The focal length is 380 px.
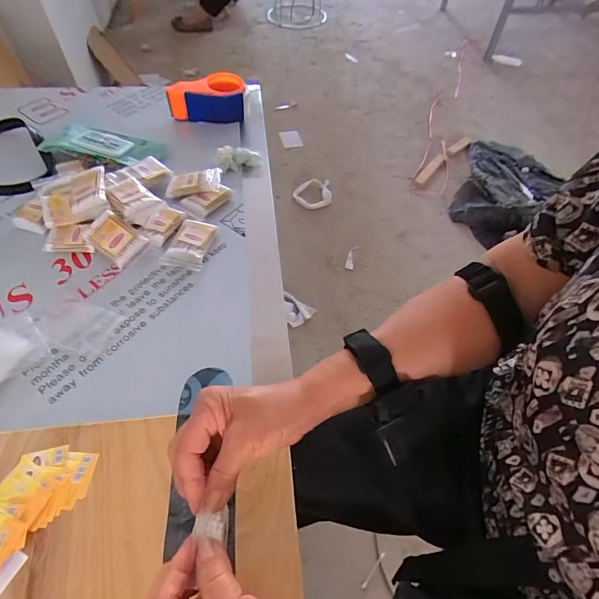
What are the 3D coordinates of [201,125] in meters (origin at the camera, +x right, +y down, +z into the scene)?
(-0.209, -0.372, 0.816)

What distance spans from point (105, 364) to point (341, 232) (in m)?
0.93

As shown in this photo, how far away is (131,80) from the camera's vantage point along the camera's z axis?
1755 millimetres

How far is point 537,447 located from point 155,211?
1.873 feet

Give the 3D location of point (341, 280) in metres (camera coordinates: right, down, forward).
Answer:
(0.131, -0.059, 1.189)

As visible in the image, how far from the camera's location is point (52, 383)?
0.47 metres

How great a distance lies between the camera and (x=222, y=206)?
0.64 metres

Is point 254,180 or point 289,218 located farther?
point 289,218

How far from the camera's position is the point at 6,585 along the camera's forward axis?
30.9 centimetres

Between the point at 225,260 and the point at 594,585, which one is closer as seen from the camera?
the point at 594,585

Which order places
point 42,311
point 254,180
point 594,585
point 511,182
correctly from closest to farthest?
1. point 594,585
2. point 42,311
3. point 254,180
4. point 511,182

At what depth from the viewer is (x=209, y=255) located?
598mm

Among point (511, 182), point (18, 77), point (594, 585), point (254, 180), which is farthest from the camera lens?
point (511, 182)

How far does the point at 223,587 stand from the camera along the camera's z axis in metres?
0.24

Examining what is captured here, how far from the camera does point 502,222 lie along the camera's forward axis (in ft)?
4.10

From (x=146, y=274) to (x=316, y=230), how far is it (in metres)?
0.81

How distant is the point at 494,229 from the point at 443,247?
0.18 metres

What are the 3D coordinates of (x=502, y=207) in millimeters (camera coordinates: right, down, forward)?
(666, -301, 1252)

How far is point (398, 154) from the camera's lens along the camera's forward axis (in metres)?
1.49

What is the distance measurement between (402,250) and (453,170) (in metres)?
0.46

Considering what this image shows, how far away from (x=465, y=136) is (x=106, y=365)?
161.3 centimetres

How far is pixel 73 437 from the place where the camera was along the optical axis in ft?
1.25

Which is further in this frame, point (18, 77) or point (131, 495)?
point (18, 77)
